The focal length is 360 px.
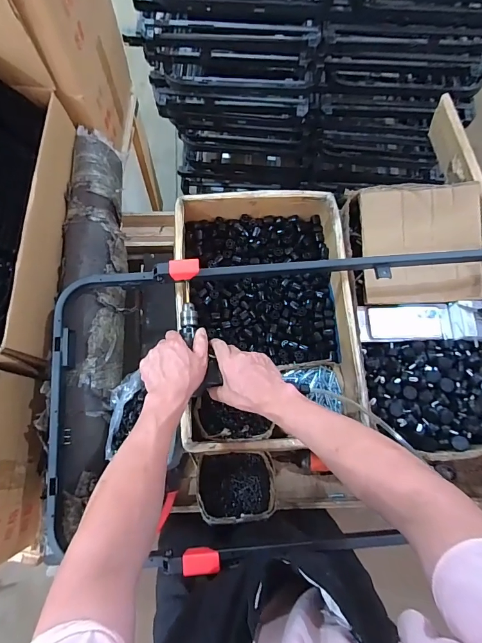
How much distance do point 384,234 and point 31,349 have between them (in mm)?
775

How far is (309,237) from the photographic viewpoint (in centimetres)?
85.8

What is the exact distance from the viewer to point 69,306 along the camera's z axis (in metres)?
0.669

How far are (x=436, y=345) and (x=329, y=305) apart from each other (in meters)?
0.251

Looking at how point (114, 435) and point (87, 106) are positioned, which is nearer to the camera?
point (114, 435)

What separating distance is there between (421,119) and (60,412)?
1.565 meters

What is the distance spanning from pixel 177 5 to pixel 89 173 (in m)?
0.578

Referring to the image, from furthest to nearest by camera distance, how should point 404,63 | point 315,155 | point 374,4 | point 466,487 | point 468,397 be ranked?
point 315,155, point 404,63, point 374,4, point 466,487, point 468,397

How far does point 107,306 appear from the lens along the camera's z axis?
0.693 metres

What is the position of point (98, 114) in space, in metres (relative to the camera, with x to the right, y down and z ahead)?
(-0.333, -0.482, 0.828)

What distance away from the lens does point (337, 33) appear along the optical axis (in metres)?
1.040

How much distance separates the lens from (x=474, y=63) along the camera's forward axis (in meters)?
1.105

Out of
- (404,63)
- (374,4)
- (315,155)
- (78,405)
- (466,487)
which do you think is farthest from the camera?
(315,155)

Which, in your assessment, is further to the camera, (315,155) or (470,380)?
(315,155)

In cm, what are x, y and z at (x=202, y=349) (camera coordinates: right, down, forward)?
(-6.7, 4.8, 62.2)

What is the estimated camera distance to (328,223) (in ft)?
2.693

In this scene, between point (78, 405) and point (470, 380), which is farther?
point (470, 380)

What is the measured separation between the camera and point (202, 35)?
1.045m

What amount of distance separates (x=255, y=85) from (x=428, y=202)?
67.6 cm

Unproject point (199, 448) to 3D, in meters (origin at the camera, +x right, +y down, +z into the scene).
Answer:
(-0.075, 0.225, 0.637)

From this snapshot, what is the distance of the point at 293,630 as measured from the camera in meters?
0.326

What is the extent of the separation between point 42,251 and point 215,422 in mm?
487

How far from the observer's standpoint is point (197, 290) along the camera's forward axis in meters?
0.828
